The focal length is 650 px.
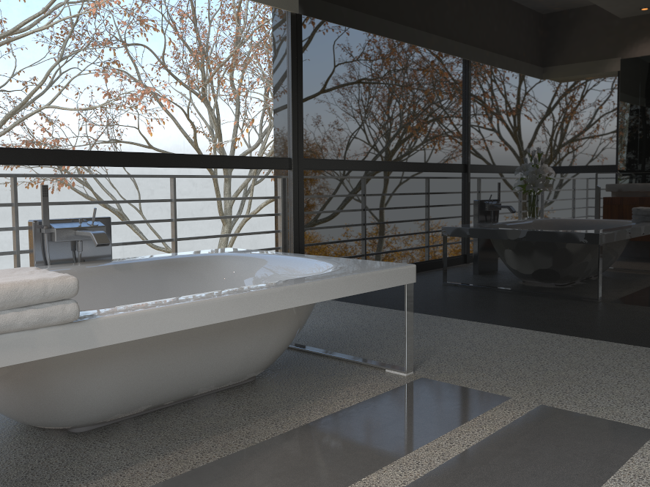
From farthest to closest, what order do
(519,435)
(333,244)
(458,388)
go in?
(333,244) → (458,388) → (519,435)

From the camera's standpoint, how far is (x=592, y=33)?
11.5ft

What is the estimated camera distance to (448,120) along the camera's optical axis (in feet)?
13.5

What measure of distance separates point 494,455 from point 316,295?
0.84 meters

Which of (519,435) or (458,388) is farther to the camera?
(458,388)

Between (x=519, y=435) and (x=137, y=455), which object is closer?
(x=137, y=455)

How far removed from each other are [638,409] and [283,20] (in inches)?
331

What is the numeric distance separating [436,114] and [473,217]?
0.71 meters

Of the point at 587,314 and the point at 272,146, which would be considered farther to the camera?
the point at 272,146

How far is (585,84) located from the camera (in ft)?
11.6

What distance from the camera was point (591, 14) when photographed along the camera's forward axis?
11.5ft

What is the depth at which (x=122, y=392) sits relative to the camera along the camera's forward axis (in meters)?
2.23

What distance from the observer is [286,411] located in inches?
99.1

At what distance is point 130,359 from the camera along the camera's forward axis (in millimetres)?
2174

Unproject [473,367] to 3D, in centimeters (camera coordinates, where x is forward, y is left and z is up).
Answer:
(310, -70, -59)

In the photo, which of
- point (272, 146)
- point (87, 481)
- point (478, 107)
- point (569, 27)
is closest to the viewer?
point (87, 481)

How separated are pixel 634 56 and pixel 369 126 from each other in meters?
1.77

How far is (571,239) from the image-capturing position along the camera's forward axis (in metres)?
3.66

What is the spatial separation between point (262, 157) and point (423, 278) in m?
1.49

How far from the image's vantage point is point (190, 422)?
2410 millimetres

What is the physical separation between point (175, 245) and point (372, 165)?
143 inches

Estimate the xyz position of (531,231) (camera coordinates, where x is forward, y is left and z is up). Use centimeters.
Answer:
(381, -121, 7)

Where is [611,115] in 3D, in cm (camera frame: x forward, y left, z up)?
(346, -153, 69)
